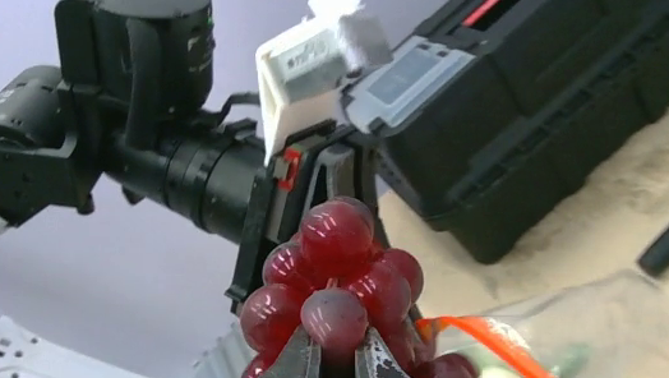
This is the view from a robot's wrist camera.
depth at the surface at (395, 92) (mm)	571
depth to the surface at (515, 216) (mm)	586
camera depth of the surface at (4, 116) (mm)	296
the surface at (299, 157) distance to camera (mm)	250
Distance (the surface at (139, 83), the surface at (299, 157)) (mm)	87
